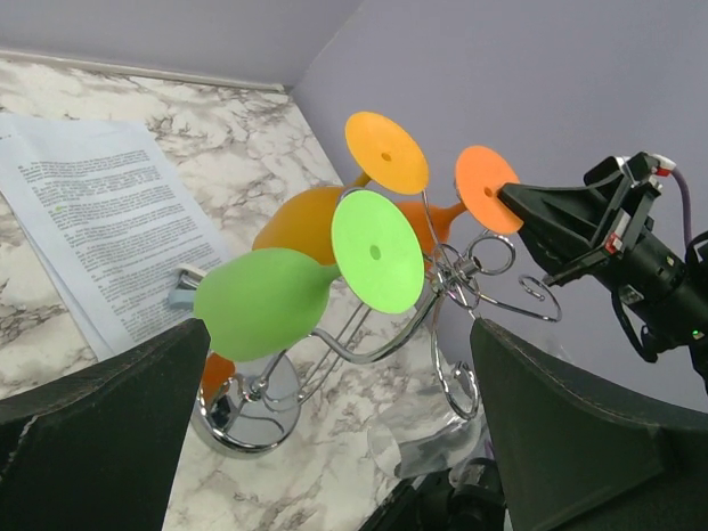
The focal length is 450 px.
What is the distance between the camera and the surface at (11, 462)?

~0.065 m

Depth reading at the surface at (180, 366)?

~0.126 m

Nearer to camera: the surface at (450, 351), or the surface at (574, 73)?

The surface at (574, 73)

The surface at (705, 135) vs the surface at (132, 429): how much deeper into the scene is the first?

~0.478 m

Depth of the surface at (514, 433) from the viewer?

~0.108 m

